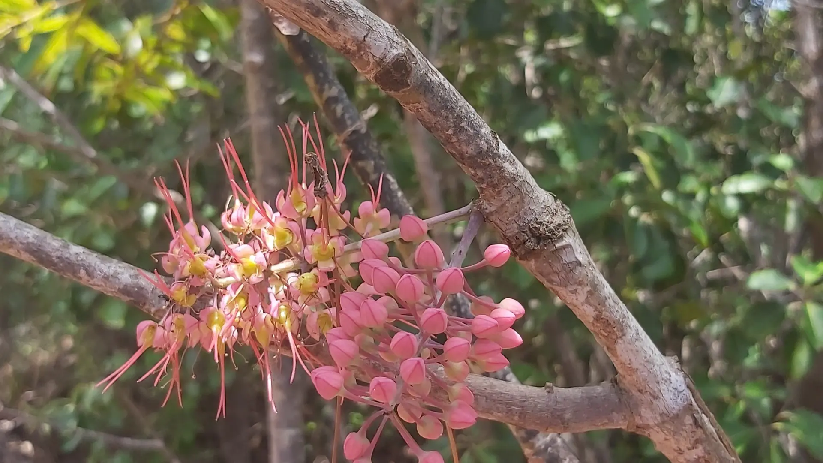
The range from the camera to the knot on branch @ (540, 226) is 266 mm.
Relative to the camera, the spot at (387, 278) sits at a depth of 260 mm.
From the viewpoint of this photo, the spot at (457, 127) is 251 mm away.
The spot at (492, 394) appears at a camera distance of 297 mm.
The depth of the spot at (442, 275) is 259 mm.
